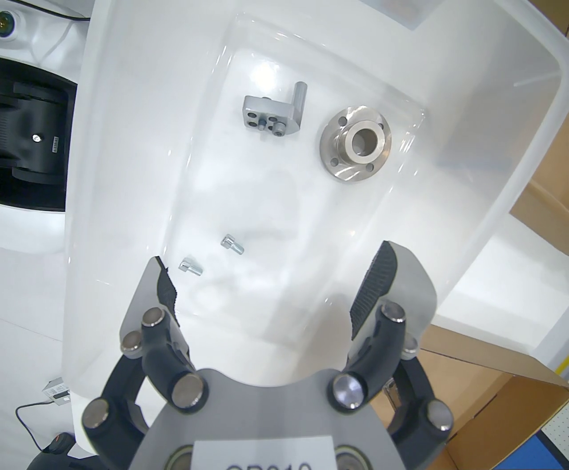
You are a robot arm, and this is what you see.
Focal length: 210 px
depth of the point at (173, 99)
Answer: 6.5 in
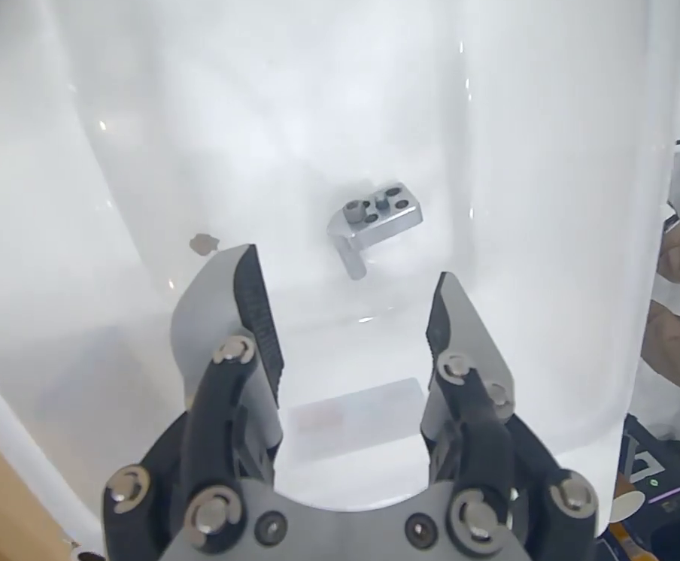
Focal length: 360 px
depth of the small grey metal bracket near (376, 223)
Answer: 6.2 in
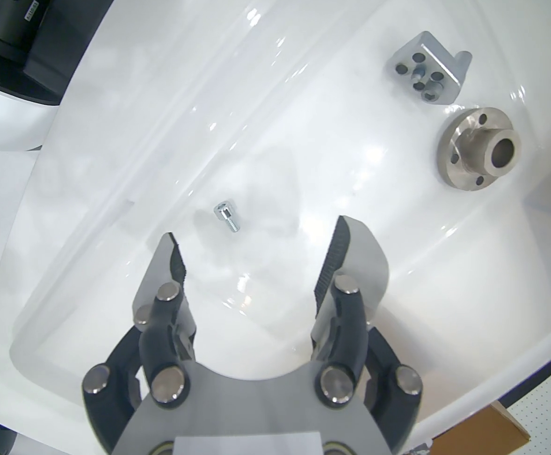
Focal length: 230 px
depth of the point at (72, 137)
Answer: 5.0 in
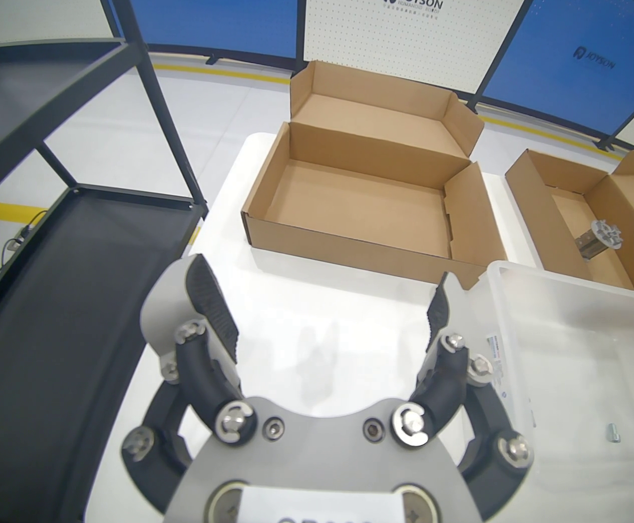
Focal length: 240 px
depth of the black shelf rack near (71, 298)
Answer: 14.3 in
